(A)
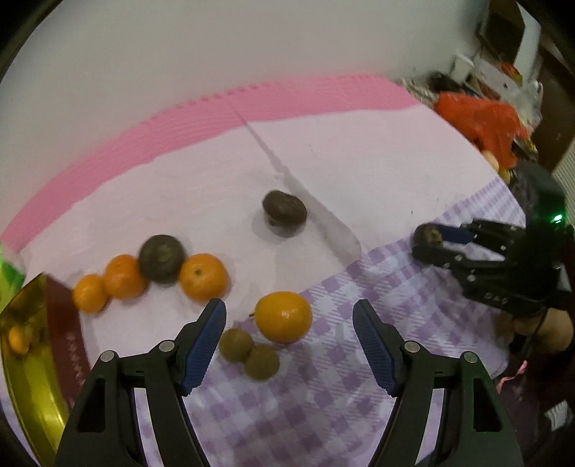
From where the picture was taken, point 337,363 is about 15.1 cm away.
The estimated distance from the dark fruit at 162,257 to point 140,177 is 15.5 cm.
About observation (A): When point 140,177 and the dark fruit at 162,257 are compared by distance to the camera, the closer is the dark fruit at 162,257.
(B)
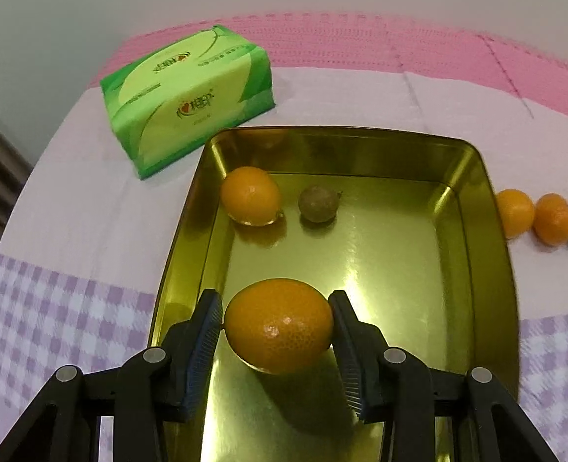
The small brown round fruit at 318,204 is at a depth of 18.5 cm.
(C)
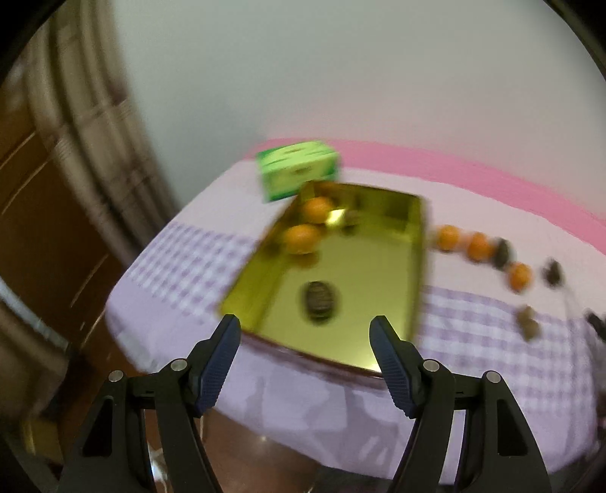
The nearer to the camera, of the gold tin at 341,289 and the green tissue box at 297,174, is the gold tin.
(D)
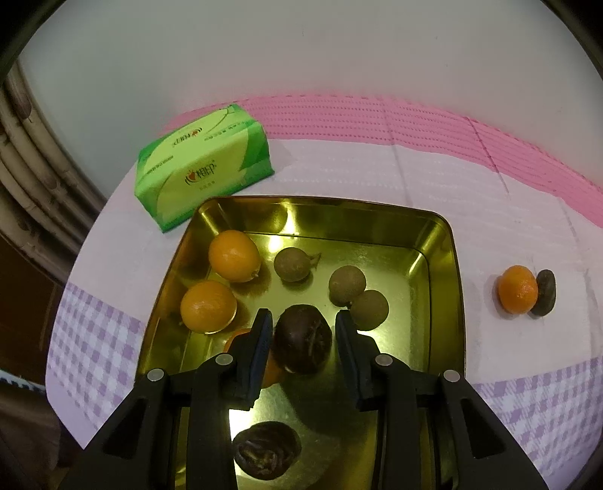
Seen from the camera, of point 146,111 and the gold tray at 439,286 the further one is point 146,111.
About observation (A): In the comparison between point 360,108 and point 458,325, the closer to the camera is point 458,325.
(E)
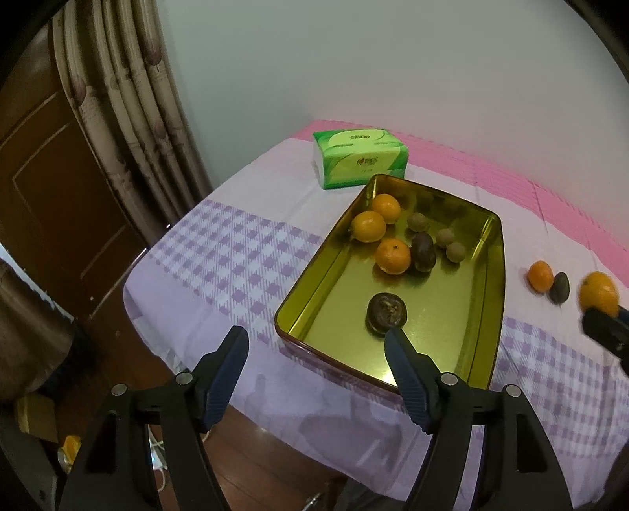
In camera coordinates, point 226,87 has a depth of 59.6 cm.
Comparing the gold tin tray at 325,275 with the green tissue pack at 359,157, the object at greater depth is the green tissue pack.
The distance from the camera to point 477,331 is 20.1 cm.
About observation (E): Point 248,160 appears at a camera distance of 83.0 cm.
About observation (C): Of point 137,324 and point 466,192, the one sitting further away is point 466,192.
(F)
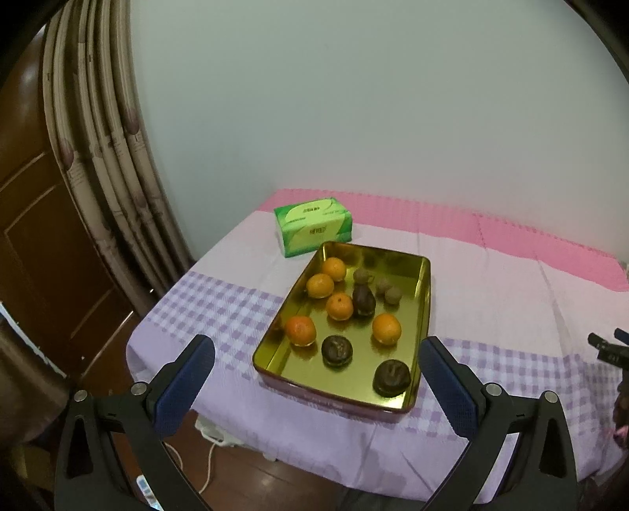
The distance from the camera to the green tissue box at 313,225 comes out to 42.3 cm.
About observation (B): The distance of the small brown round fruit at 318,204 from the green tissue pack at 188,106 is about 12.1 cm.
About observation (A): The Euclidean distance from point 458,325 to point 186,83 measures 53.2 cm.
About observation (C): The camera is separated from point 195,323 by 24.8 cm.
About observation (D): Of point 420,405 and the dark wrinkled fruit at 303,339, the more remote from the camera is the dark wrinkled fruit at 303,339.
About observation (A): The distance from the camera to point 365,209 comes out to 22.5 cm.
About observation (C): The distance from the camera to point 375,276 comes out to 26.3 cm.
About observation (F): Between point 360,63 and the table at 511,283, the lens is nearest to the table at 511,283.
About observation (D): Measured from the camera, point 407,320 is 14.7 cm away.
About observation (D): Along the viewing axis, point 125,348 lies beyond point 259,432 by 4.5 cm.
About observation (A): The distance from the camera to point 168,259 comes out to 15.9 cm.
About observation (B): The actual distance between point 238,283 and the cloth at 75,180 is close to 20.2 cm.
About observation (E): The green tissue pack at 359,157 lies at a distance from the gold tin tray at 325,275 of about 18.5 cm.
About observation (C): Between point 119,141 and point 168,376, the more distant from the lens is point 119,141.
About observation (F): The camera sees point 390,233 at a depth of 48.3 cm.
